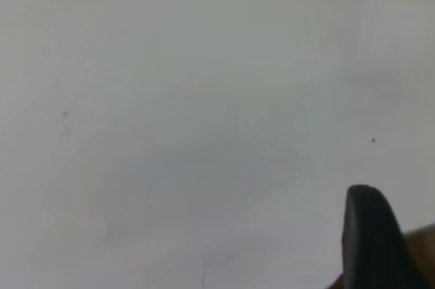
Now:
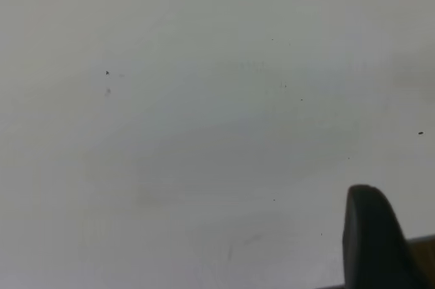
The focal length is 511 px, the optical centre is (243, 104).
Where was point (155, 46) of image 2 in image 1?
[108, 82]
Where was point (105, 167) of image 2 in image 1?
[68, 208]
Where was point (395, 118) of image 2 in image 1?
[346, 130]
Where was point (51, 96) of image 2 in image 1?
[6, 142]
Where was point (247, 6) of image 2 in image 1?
[196, 35]
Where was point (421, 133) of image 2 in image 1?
[372, 142]
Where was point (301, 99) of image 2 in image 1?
[257, 121]
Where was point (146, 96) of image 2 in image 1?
[104, 132]
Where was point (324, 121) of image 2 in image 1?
[280, 139]
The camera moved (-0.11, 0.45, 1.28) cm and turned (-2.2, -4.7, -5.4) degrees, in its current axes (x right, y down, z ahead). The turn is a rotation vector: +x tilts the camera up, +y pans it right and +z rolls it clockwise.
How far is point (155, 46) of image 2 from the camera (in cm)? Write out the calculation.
In image 1: (108, 82)
Lens distortion: small
With the camera's turn undone = (108, 82) rotated by (2.2, 4.7, 5.4) degrees = (155, 52)
Shift in y = 52 - 46 = 6 px, too small to triangulate
Depth ≈ 45.9 cm
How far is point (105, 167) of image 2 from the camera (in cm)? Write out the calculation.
In image 1: (68, 208)
Lens distortion: small
With the camera's turn undone = (68, 208) rotated by (2.2, 4.7, 5.4) degrees = (107, 171)
Shift in y = 171 - 167 = 4 px, too small to triangulate
Depth ≈ 41.0 cm
